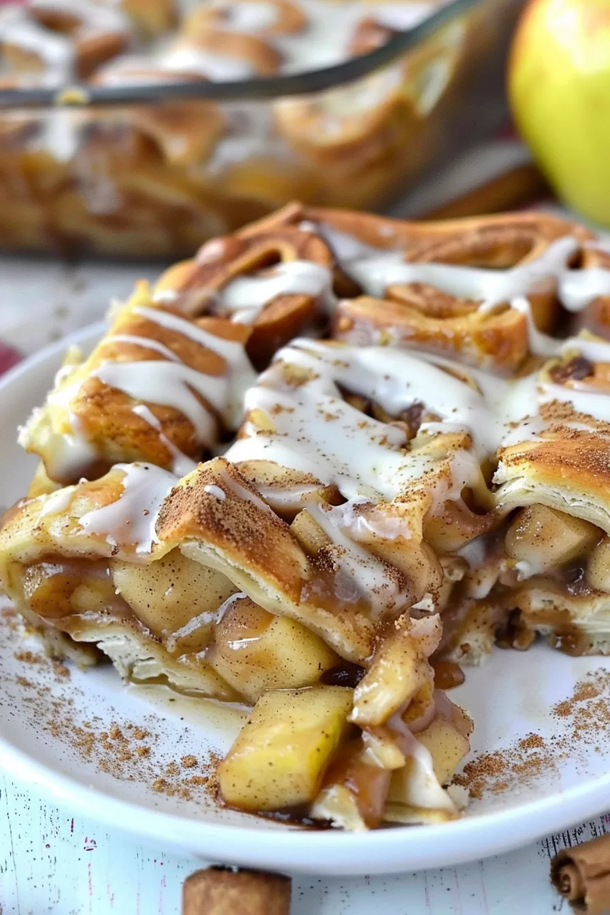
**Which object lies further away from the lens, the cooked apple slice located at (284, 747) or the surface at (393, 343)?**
The surface at (393, 343).

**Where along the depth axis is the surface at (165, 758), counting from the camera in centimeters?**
35.5 centimetres.

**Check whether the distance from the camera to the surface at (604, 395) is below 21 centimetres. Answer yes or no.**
No.

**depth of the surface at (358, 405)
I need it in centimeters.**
39.3 centimetres.

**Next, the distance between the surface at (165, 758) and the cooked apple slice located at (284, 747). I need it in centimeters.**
3.5 centimetres.

